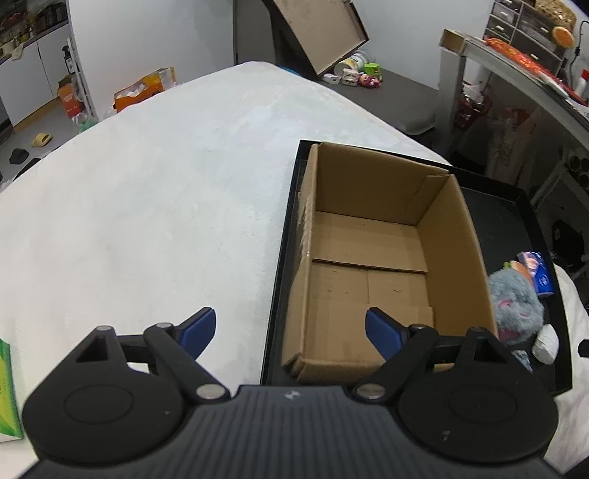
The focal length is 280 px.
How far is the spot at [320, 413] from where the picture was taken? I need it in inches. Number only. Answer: 2.0
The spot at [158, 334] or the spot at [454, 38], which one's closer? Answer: spot at [158, 334]
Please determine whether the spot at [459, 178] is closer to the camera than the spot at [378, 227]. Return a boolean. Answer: false
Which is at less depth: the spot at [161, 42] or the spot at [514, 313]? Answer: spot at [514, 313]
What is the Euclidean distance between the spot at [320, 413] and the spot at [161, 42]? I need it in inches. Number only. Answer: 64.5
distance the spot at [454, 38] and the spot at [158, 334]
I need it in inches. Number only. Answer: 20.5
